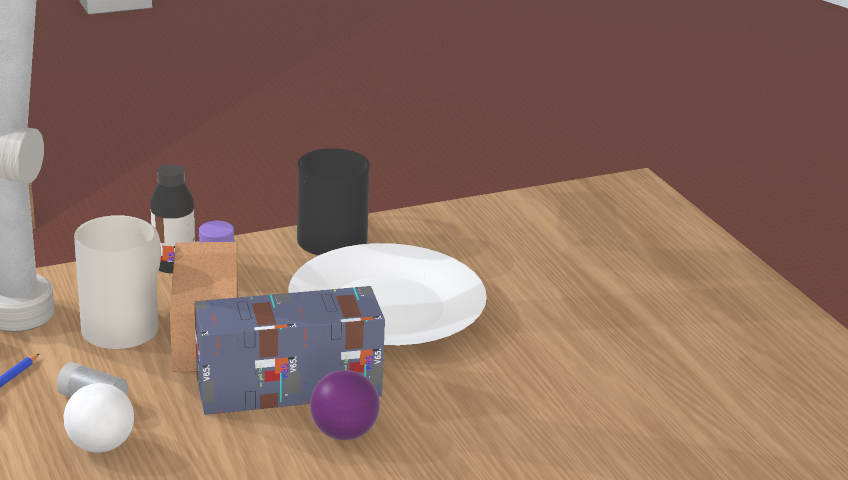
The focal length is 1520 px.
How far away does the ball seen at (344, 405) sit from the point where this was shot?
Seen from the camera, the ball seen at (344, 405) lies at a depth of 1.42 m.

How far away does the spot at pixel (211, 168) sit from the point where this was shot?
Seen from the camera, the spot at pixel (211, 168) lies at a depth of 3.58 m.

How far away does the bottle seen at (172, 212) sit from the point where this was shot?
Seen from the camera, the bottle seen at (172, 212) lies at a depth of 1.68 m.

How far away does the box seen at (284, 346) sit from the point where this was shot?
Seen from the camera, the box seen at (284, 346) lies at a depth of 1.47 m.

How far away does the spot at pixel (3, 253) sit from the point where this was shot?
Seen from the camera, the spot at pixel (3, 253) lies at a depth of 1.56 m.

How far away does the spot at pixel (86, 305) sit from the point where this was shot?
Seen from the camera, the spot at pixel (86, 305) lies at a depth of 1.56 m.

